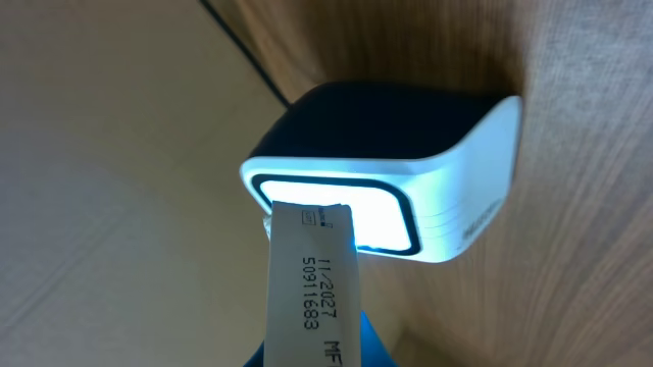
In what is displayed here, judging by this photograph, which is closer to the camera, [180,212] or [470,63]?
[470,63]

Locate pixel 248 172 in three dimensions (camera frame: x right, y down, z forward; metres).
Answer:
(-0.040, -0.005, 0.176)

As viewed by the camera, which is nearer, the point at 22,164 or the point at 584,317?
the point at 22,164

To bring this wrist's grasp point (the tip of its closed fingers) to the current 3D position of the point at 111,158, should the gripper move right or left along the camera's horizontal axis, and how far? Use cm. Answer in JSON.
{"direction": "left", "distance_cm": 12.3}

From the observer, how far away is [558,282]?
0.814 feet

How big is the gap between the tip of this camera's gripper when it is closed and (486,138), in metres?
0.098

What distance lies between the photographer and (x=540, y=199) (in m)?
0.193

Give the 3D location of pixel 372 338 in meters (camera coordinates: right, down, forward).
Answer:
(0.010, 0.031, 0.064)

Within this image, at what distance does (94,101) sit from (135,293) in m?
0.134

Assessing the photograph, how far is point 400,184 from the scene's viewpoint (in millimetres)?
144

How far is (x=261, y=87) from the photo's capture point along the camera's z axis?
0.260 meters

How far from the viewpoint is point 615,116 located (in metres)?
0.132

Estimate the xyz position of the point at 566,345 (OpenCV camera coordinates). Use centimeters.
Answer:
(24.1, 16.2, 32.5)

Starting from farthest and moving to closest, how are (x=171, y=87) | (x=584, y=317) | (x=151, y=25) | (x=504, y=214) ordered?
(x=584, y=317), (x=504, y=214), (x=171, y=87), (x=151, y=25)

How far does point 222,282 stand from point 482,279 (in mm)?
250

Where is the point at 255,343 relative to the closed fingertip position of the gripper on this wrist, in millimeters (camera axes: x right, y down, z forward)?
(-75, 143, 269)

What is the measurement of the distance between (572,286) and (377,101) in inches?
8.28

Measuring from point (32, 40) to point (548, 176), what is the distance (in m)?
0.263

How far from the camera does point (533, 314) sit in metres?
0.317

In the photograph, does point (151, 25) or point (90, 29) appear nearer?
point (90, 29)

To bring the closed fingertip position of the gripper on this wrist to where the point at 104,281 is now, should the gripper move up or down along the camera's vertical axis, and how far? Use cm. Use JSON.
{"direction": "down", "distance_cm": 3.0}

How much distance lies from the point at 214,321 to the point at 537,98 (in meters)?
0.299

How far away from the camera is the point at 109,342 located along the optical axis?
228mm

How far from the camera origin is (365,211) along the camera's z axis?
0.561ft

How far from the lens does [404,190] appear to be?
146 mm

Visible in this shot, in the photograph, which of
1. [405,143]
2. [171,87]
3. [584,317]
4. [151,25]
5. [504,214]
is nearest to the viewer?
[405,143]

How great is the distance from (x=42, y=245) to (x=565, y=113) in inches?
10.62
